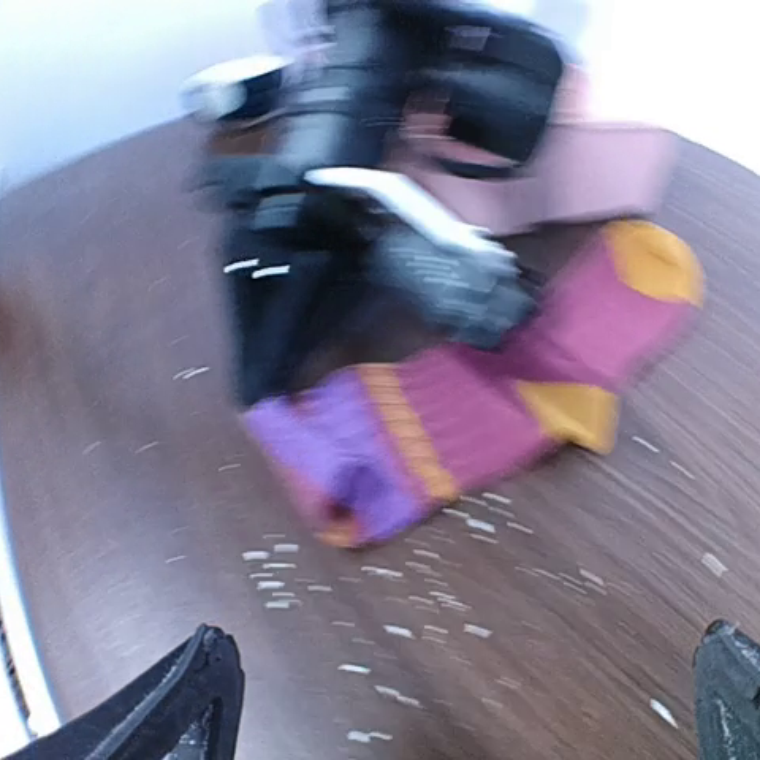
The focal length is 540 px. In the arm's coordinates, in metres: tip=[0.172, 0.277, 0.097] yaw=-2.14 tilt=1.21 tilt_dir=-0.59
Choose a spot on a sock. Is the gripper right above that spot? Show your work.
Sock: pixel (412, 434)
Spot straight below the gripper: (450, 727)
Error right in the picture ≈ -0.017 m
Error up in the picture ≈ 0.122 m
Picture right, in the arm's axes = (cos(yaw), sin(yaw)) = (cos(-2.14), sin(-2.14)) = (-0.539, -0.842)
Picture up, in the arm's axes = (-sin(yaw), cos(yaw)) = (0.842, -0.539)
Move = error right × picture right + error up × picture up = -0.017 × (-0.539, -0.842) + 0.122 × (0.842, -0.539) = (0.112, -0.051) m
Target = tip + move = (0.172, 0.277) + (0.112, -0.051) = (0.284, 0.226) m
Length of the move = √(0.112² + (-0.051)²) = 0.123 m
Lined up (within 0.02 m)? 0.123 ≥ 0.02, so no
